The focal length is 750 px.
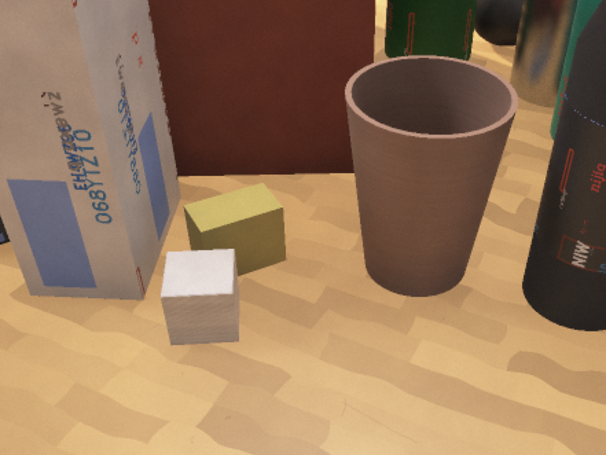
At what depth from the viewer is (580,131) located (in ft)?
1.054

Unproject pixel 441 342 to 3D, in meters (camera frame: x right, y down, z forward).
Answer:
(0.070, 0.058, 0.371)

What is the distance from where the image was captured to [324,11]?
0.430 meters

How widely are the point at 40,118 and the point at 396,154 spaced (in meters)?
0.156

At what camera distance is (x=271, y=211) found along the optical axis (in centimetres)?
40.1

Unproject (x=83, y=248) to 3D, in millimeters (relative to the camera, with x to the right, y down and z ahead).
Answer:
(-109, 11, 383)

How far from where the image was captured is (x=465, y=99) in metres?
0.390

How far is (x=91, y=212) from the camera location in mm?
369

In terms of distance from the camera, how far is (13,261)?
1.415ft

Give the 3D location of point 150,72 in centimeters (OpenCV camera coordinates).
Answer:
(-7.9, -8.1, 40.8)

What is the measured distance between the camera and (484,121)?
0.383m

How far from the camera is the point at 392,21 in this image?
0.595m

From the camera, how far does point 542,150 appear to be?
20.18 inches
